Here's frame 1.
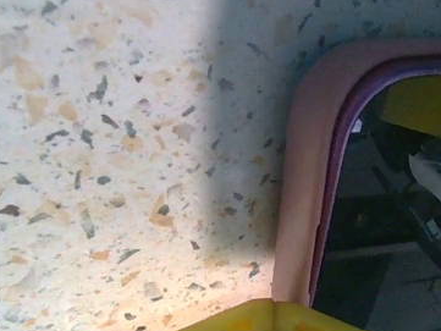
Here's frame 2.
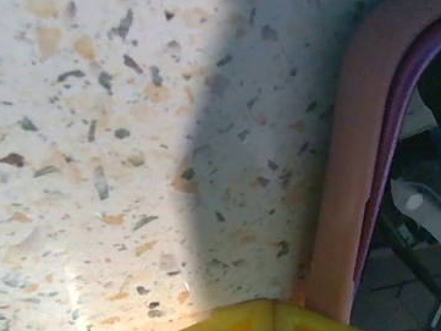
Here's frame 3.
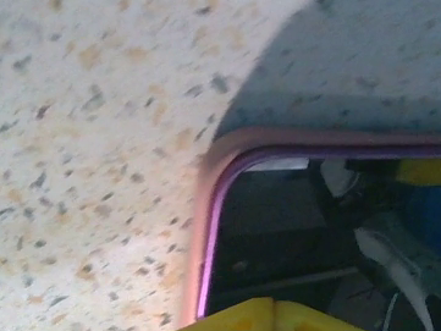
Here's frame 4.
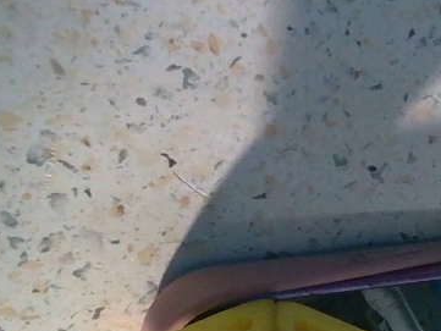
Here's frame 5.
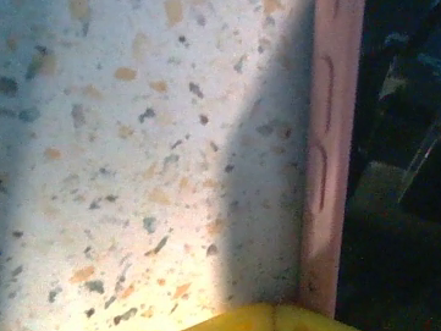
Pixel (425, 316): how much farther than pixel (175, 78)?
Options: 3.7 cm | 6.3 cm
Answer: 3.7 cm
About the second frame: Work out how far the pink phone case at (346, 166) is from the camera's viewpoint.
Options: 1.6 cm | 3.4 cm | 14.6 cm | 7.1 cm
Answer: 7.1 cm
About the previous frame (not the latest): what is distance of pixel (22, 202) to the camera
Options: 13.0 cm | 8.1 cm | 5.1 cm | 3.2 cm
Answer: 8.1 cm
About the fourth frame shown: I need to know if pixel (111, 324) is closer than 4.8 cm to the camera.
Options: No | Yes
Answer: No
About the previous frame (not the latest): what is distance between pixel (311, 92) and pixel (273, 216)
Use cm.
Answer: 2.7 cm.
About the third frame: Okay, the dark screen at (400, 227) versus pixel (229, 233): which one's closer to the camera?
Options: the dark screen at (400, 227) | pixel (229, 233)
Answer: pixel (229, 233)
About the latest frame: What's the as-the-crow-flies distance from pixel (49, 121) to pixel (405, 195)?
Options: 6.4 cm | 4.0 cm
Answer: 6.4 cm
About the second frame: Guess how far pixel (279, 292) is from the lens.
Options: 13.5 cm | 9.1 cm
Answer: 9.1 cm
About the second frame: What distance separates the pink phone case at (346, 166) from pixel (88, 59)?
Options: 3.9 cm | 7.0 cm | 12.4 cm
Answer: 3.9 cm
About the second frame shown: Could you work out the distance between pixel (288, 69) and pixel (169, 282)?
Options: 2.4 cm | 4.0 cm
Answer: 4.0 cm
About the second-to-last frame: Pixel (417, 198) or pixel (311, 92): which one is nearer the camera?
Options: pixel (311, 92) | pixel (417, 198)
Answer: pixel (311, 92)
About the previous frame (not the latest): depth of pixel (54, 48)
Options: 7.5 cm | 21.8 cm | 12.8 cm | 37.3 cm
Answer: 7.5 cm
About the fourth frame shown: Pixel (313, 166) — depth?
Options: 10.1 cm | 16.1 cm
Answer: 10.1 cm
